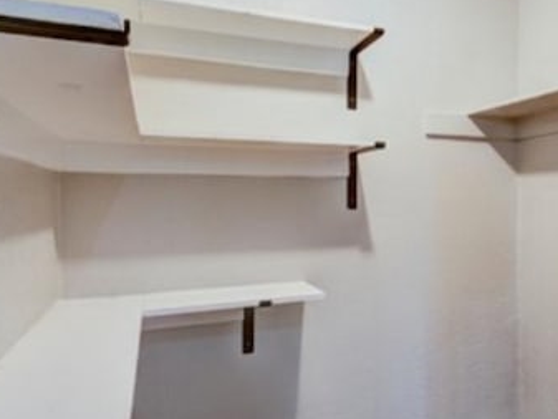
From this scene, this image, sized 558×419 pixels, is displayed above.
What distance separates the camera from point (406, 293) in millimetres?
2090

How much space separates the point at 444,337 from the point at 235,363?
0.93 m

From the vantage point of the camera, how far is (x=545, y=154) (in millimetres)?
2050

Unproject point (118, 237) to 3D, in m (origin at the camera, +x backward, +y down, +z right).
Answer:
(-1.81, 0.10, -0.54)

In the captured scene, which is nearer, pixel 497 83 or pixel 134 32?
pixel 134 32

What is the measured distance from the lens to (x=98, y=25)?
0.60 metres

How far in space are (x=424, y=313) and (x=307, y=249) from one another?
2.05ft

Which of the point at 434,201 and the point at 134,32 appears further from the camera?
the point at 434,201

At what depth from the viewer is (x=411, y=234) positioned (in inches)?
82.1

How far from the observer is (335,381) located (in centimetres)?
203

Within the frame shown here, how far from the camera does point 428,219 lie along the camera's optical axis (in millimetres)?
2103

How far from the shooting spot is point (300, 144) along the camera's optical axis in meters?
1.72

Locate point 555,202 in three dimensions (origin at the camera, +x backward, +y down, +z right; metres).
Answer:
(-2.00, -0.03, 1.21)

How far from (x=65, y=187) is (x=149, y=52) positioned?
0.54m

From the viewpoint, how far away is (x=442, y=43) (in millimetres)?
2107

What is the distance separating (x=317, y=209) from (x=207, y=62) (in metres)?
0.69

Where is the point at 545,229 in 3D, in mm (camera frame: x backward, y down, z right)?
(-2050, 90, 1198)

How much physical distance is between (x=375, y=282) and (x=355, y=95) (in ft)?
2.59

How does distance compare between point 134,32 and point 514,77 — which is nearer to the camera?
point 134,32

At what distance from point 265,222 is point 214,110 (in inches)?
18.3

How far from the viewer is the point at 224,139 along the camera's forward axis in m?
1.62
